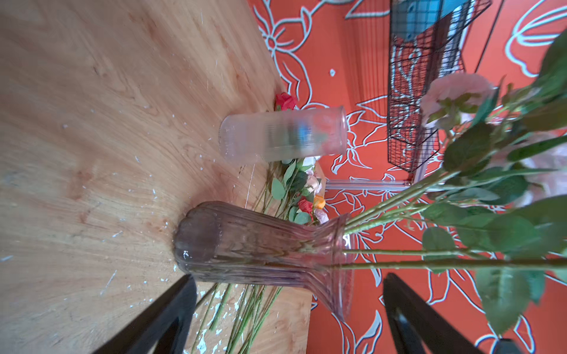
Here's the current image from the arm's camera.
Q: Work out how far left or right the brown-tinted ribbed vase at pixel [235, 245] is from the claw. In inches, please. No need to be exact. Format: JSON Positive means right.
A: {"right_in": -2}
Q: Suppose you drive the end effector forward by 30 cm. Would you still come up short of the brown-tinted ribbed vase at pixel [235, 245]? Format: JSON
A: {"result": false}
